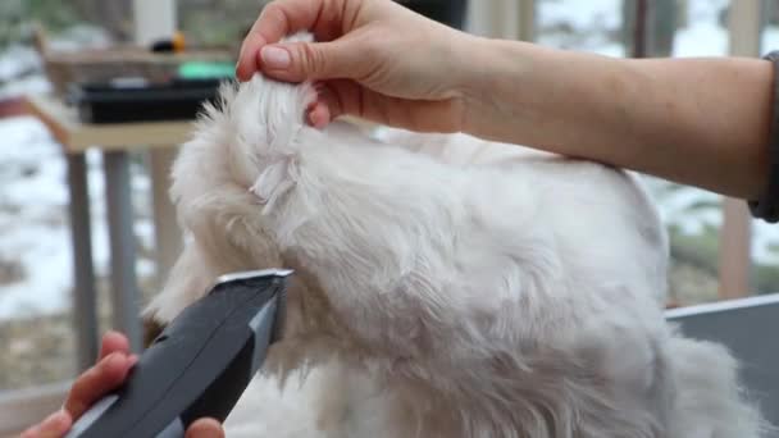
distance from camera to the point at (279, 274)? Answer: Around 1.36 m
distance camera the black case Answer: Around 2.96 m
Is the point at (349, 357) out past 1.9 m from the camera? Return a boolean. Answer: False
